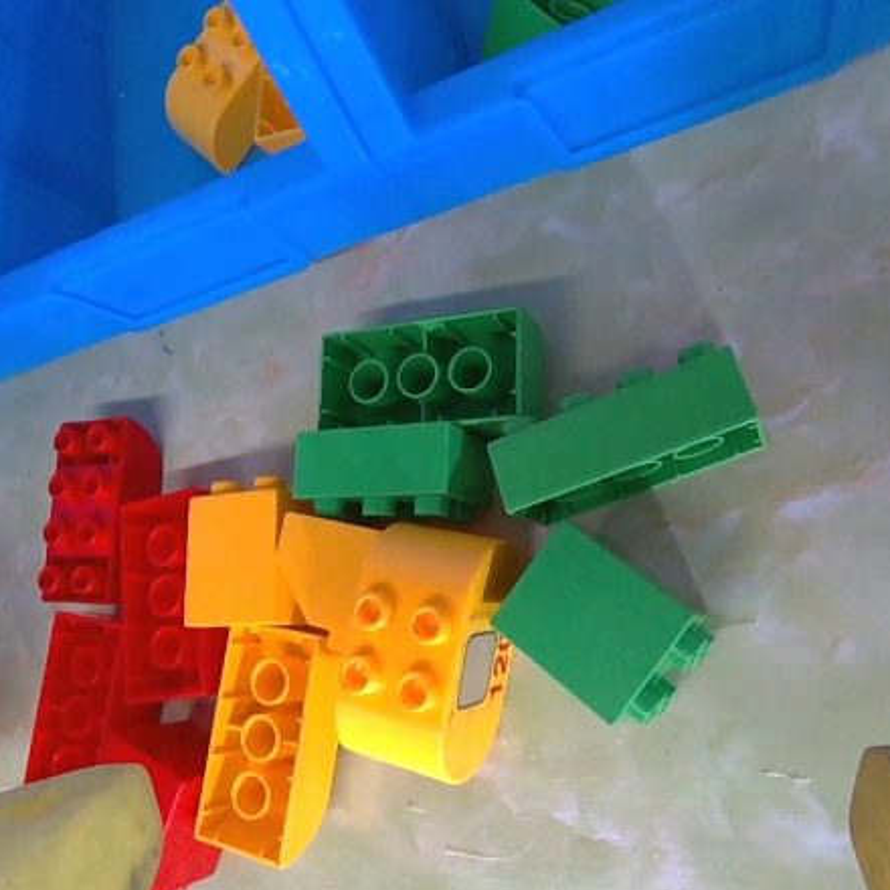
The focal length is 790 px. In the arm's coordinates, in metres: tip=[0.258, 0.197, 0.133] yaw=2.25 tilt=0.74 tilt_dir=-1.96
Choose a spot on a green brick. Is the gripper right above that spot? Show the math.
Green brick: at (585, 615)
Where the gripper would land: (691, 711)
Error right in the picture ≈ -0.017 m
Error up in the picture ≈ 0.024 m
Picture right, in the arm's axes = (cos(yaw), sin(yaw)) = (cos(2.25), sin(2.25)) = (-0.628, 0.778)
Picture up, in the arm's axes = (-sin(yaw), cos(yaw)) = (-0.778, -0.628)
Move = error right · picture right + error up · picture up = -0.017 · (-0.628, 0.778) + 0.024 · (-0.778, -0.628) = (-0.008, -0.028) m
New position = tip + move = (0.258, 0.197) + (-0.008, -0.028) = (0.250, 0.169) m
Length of the move = √((-0.008)² + (-0.028)²) = 0.029 m
Lined up (within 0.02 m)? 0.029 ≥ 0.02, so no
